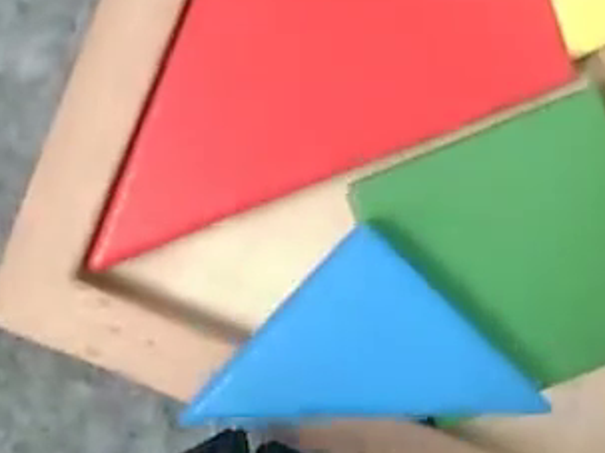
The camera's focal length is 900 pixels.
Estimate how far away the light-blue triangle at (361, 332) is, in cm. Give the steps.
Real span ≈ 2.5 cm
Edges: (357, 228), (365, 415)
Span in pixels = sqrt((365 - 357)^2 + (415 - 228)^2) = 187 px
Depth = focal length * real span / span in pixels = 900 * 2.5 / 187 = 12.0 cm
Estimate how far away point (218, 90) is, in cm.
11.5
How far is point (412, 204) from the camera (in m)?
0.119
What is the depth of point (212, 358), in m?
0.122
